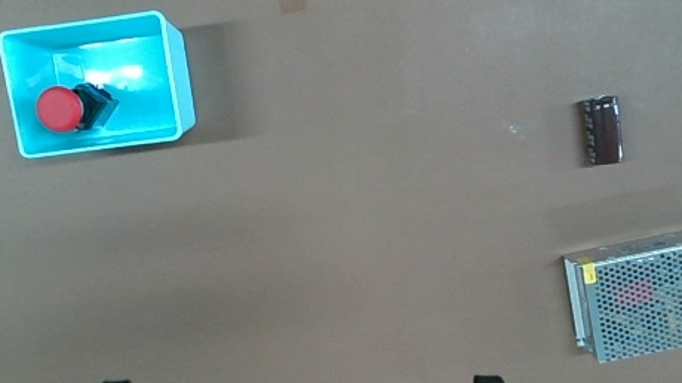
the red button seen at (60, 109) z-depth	48.0 cm.
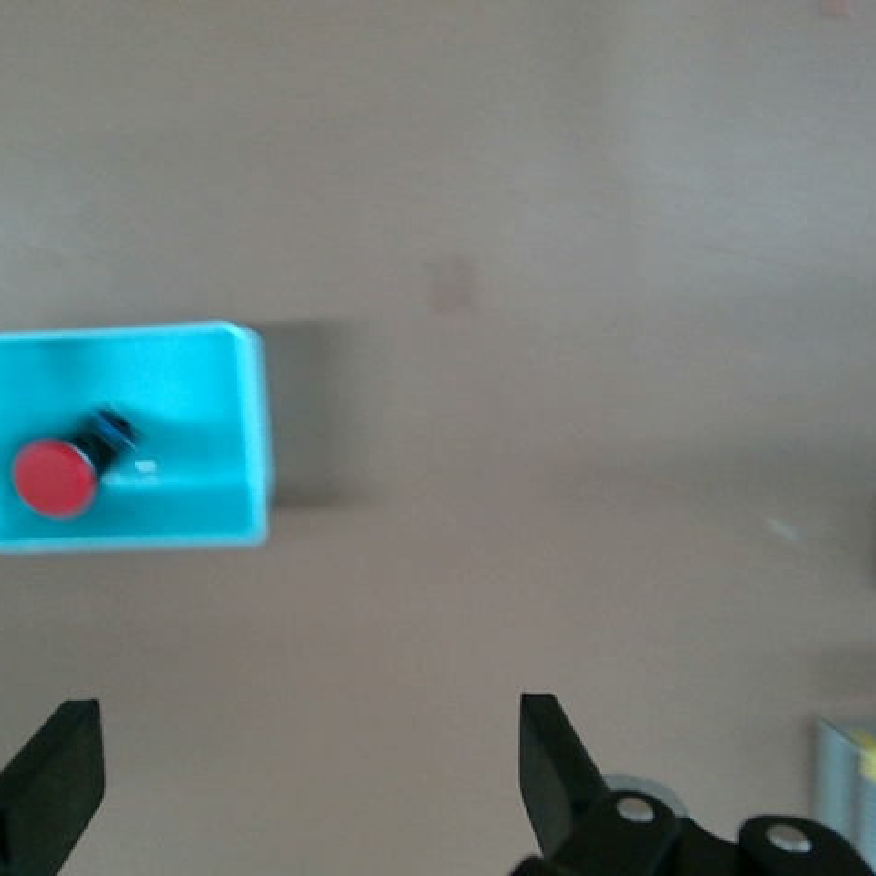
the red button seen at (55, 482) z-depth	34.2 cm.
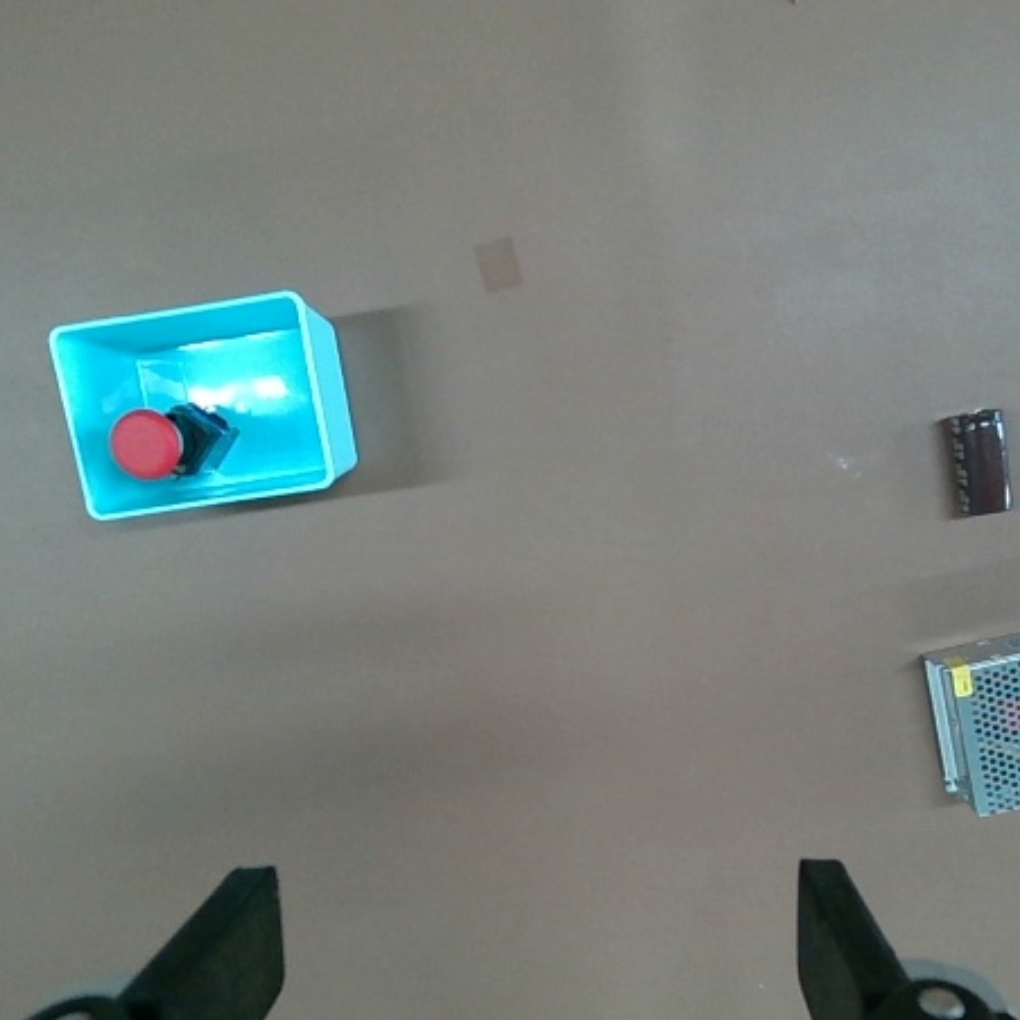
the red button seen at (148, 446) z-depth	47.9 cm.
